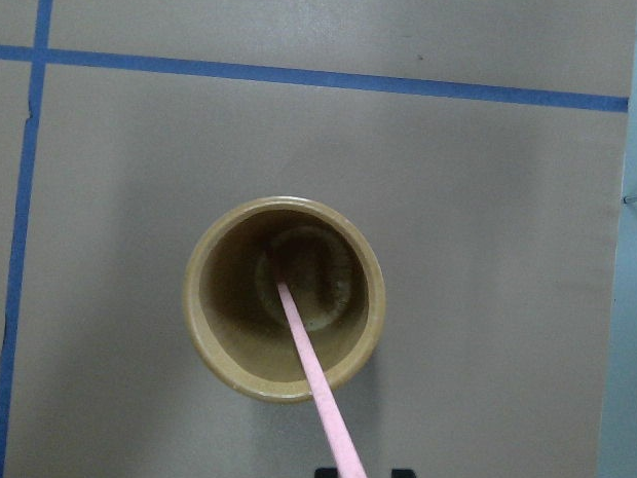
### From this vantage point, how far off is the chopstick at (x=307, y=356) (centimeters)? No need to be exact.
Approx. 20 cm

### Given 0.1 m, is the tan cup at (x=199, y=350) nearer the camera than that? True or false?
False

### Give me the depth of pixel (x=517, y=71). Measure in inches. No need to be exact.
Approx. 12 in

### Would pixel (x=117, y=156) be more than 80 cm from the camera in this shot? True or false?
False

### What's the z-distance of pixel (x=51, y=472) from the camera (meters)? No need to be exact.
Approx. 0.33 m

